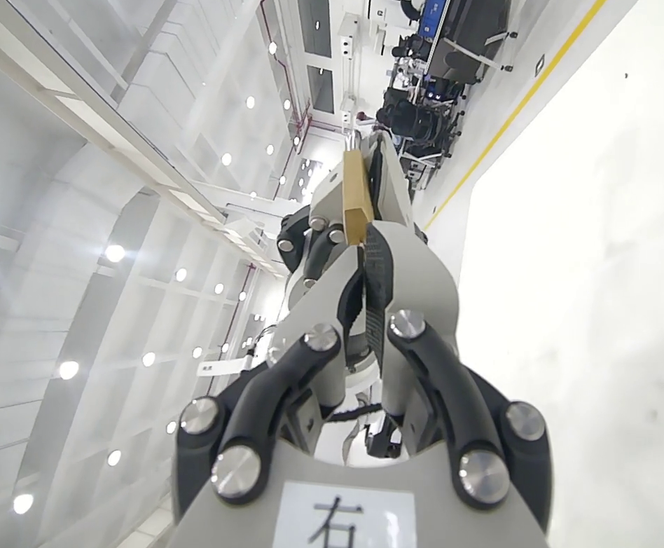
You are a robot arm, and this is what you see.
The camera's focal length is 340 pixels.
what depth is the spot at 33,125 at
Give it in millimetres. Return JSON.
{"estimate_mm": 3410}
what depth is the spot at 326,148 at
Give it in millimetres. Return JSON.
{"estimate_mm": 7823}
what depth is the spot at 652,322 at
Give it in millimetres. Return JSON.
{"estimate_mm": 232}
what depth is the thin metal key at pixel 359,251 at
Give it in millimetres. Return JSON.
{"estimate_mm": 149}
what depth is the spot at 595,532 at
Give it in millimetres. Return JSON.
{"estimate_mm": 244}
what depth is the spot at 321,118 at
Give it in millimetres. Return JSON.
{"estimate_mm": 7642}
